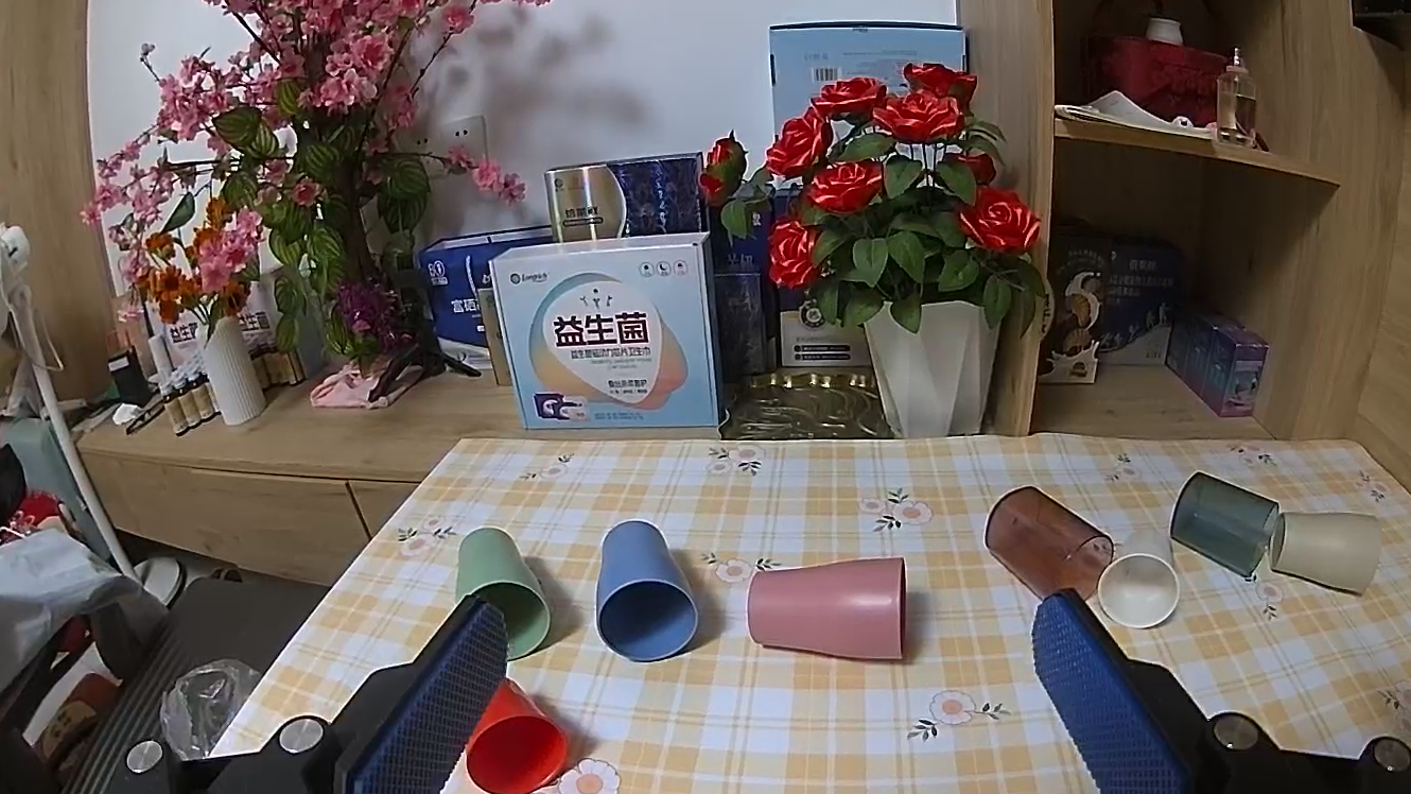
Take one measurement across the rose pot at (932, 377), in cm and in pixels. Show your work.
True span ≈ 13.1 cm
Edges: (877, 376), (993, 363)
Span in the image = sqrt((993 - 877)^2 + (376 - 363)^2) = 117 px
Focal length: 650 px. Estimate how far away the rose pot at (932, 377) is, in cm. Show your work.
Distance from the camera = focal length * true span / span in the image = 650 * 13.1 / 117 = 72.8 cm
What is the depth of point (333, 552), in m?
0.846
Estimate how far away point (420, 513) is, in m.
0.615
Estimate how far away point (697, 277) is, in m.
0.732
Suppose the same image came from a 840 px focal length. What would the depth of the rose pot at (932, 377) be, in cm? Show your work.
Distance from the camera = focal length * true span / span in the image = 840 * 13.1 / 117 = 94.1 cm
